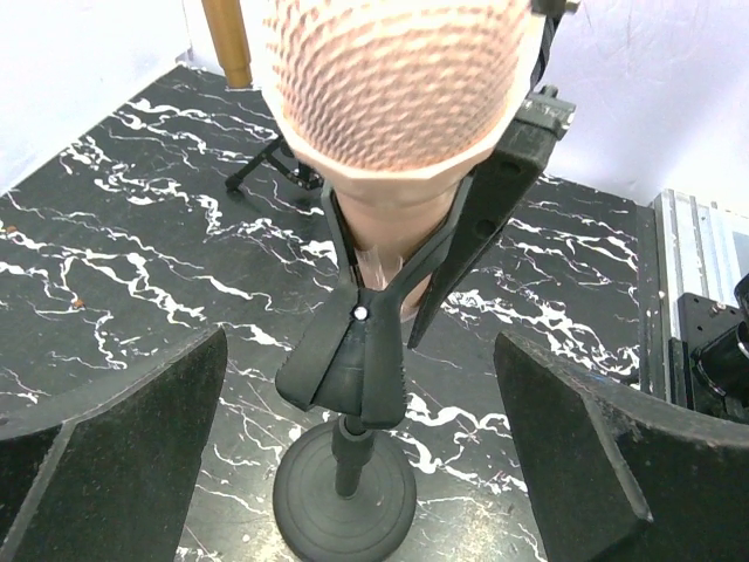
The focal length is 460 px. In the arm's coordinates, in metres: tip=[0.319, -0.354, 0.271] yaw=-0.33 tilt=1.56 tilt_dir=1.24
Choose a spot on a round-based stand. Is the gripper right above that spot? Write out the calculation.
Round-based stand: pixel (325, 527)
Going straight down, the gripper lands at: (360, 340)
Offset right in the picture ~ -0.002 m
Offset up in the picture ~ -0.005 m
Picture right, in the arm's axes = (cos(yaw), sin(yaw)) = (cos(-0.33), sin(-0.33)) = (0.946, -0.324)
Picture up, in the arm's axes = (-sin(yaw), cos(yaw)) = (0.324, 0.946)
Move = offset right * picture right + offset up * picture up = -0.002 * (0.946, -0.324) + (-0.005) * (0.324, 0.946) = (-0.004, -0.004) m
New position = tip + move = (0.319, -0.354) + (-0.004, -0.004) = (0.315, -0.358) m
Length of the move = sqrt((-0.004)**2 + (-0.004)**2) = 0.006 m
Lined up (within 0.02 m)? 0.006 < 0.02, so yes
